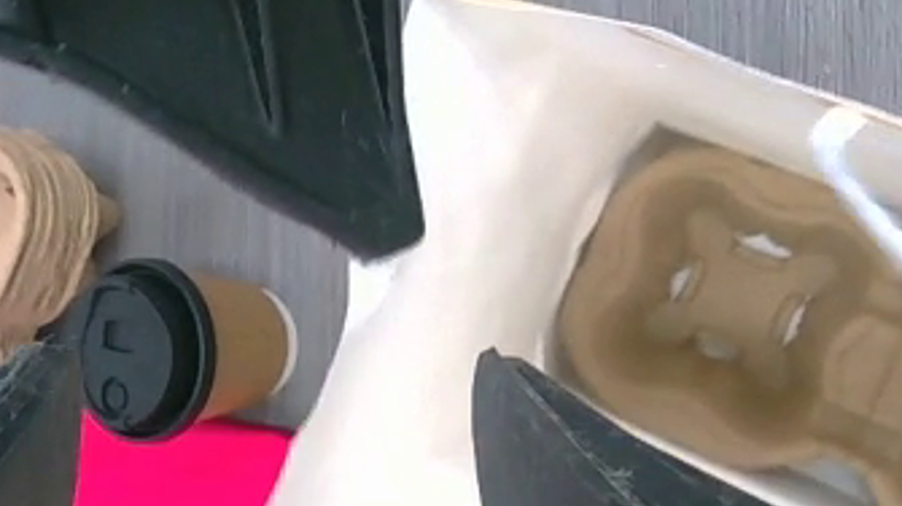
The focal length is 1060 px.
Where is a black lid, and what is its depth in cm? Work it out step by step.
Location: (149, 351)
Endpoints: (146, 262), (146, 440)
Size in pixels = 440 − 262 = 178 px
Physical size ≈ 8.3 cm
Depth = focal length × physical size ÷ size in pixels = 1060 × 8.3 ÷ 178 = 49.4 cm
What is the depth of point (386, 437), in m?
0.203
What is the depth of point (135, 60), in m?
0.161
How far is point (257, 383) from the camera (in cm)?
53.8
